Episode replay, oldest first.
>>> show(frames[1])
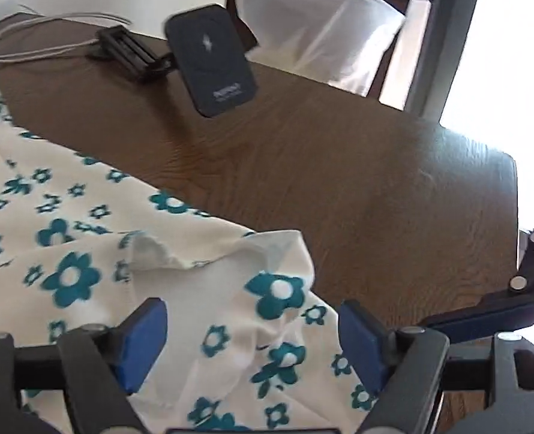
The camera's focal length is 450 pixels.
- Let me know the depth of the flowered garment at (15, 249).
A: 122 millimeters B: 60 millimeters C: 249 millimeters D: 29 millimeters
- C: 249 millimeters
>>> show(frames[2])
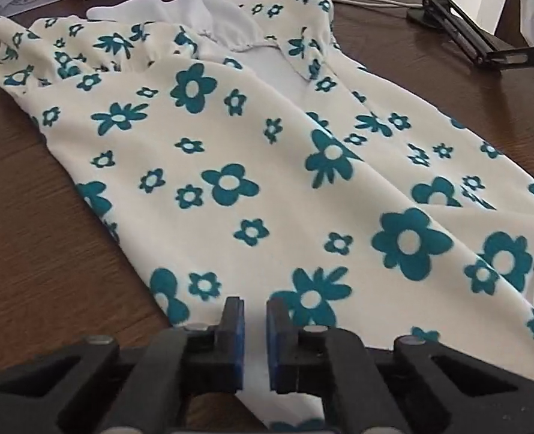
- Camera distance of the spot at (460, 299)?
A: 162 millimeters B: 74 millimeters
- A: 162 millimeters
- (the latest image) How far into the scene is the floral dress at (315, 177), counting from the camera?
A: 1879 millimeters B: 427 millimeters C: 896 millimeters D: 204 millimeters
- D: 204 millimeters
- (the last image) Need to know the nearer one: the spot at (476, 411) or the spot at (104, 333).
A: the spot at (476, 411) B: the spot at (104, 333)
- A: the spot at (476, 411)
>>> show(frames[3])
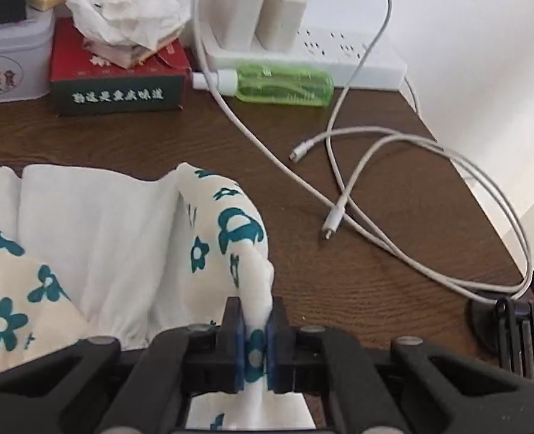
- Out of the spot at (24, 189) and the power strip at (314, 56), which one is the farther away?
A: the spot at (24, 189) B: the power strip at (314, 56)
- B: the power strip at (314, 56)
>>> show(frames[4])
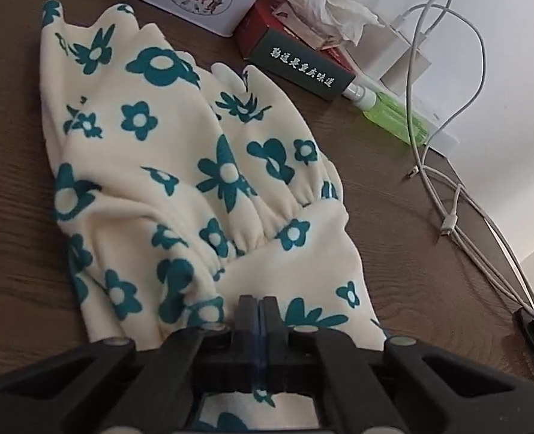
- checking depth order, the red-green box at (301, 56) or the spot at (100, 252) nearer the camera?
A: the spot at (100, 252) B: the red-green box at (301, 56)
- A: the spot at (100, 252)
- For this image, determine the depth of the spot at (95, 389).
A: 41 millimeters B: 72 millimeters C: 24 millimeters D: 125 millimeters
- B: 72 millimeters
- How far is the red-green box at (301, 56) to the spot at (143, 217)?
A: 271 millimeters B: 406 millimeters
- A: 271 millimeters
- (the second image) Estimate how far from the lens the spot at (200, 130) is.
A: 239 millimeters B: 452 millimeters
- A: 239 millimeters
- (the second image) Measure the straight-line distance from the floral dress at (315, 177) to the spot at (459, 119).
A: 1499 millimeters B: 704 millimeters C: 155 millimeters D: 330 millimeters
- C: 155 millimeters
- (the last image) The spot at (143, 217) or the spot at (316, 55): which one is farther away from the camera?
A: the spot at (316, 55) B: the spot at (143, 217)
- A: the spot at (316, 55)
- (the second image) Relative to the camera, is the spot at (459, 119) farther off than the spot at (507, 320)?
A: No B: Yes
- B: Yes
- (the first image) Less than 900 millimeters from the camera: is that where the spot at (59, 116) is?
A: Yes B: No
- A: Yes
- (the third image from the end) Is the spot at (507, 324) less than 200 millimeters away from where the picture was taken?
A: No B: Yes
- B: Yes
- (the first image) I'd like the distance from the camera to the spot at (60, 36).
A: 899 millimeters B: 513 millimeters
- B: 513 millimeters
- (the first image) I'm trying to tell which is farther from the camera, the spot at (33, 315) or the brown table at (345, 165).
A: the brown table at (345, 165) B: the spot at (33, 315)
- A: the brown table at (345, 165)
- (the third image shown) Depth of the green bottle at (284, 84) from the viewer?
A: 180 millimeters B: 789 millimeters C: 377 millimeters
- C: 377 millimeters
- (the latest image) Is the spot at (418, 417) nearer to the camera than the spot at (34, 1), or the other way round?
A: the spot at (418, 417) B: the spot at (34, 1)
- A: the spot at (418, 417)
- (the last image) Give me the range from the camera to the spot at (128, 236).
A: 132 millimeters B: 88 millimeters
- A: 132 millimeters
